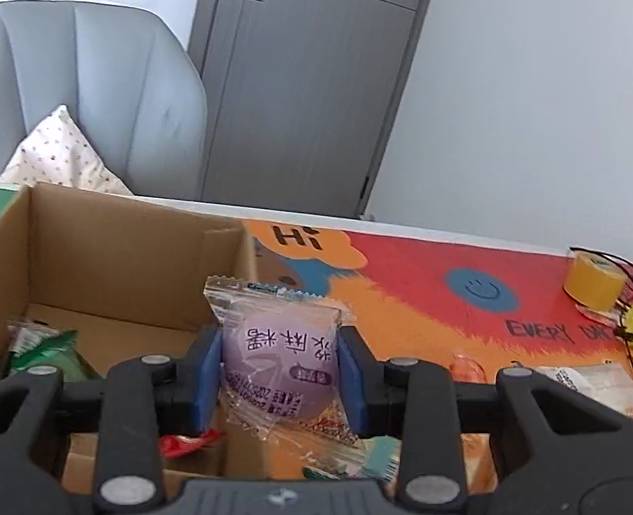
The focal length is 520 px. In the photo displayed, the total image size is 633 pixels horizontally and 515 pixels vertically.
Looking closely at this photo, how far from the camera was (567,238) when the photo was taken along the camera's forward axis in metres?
1.096

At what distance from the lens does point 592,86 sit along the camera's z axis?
1.031 m

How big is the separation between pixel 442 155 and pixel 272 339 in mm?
1617

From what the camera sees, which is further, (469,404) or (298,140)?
(298,140)

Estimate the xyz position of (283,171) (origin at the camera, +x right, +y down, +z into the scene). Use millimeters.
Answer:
(-130, -335, 2013)

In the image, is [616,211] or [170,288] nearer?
[170,288]

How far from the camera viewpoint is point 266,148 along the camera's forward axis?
194.5cm

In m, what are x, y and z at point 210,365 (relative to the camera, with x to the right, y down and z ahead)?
(-0.024, 0.025, 0.117)

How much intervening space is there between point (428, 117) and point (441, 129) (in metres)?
0.107

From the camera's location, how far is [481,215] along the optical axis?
1.427 meters

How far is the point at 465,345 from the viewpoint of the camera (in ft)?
1.467

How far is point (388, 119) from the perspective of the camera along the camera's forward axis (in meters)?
2.005

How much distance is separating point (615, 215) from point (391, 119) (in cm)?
118.6

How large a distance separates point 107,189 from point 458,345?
0.644 m

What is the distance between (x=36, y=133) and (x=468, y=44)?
1332 millimetres

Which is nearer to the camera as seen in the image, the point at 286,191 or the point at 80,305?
the point at 80,305

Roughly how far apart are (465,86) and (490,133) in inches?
8.77

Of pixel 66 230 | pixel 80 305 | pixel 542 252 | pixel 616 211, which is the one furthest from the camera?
pixel 616 211

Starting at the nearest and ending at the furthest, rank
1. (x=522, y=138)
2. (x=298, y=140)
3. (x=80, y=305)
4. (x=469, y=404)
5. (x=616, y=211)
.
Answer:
(x=469, y=404)
(x=80, y=305)
(x=616, y=211)
(x=522, y=138)
(x=298, y=140)

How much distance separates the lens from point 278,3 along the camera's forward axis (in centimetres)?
166.3

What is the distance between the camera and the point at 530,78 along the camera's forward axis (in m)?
1.240

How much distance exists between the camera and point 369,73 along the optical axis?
1.885 metres

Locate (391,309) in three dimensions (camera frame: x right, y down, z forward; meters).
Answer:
(0.068, 0.048, 0.467)
